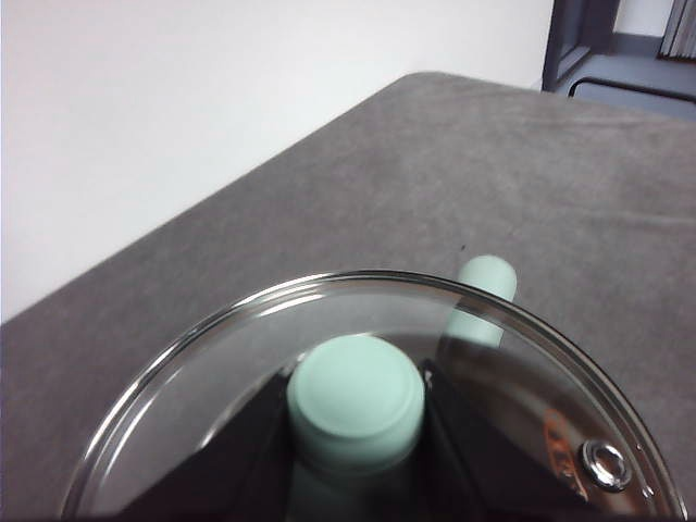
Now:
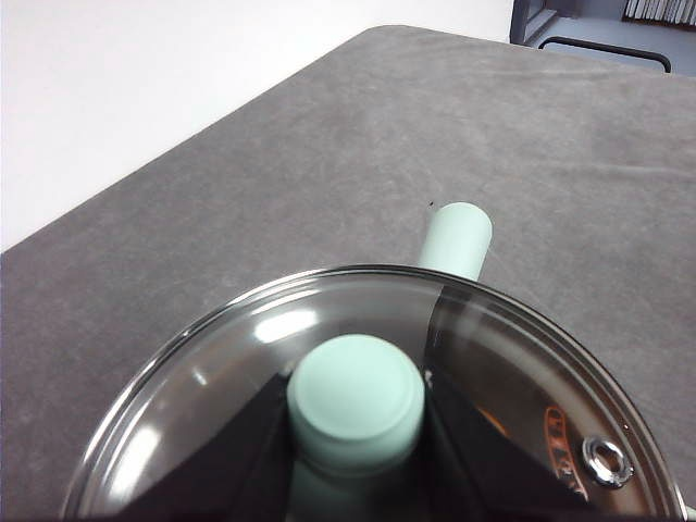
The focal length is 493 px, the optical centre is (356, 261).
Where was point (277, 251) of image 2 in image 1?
hidden
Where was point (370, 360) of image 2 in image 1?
moved
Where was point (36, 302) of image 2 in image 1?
[98, 330]
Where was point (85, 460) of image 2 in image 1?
moved
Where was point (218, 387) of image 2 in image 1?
hidden
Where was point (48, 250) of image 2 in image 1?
[109, 281]
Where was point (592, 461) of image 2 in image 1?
moved
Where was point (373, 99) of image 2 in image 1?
[409, 144]
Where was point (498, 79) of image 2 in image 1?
[529, 127]
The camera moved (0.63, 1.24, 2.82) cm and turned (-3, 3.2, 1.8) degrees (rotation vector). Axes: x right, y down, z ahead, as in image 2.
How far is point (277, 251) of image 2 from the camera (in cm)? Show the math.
Same point in image 1: hidden, so can't triangulate
Estimated depth ≈ 41.1 cm
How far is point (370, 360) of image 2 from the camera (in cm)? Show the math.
Same point in image 1: it moved, so can't triangulate
Estimated depth ≈ 10.9 cm
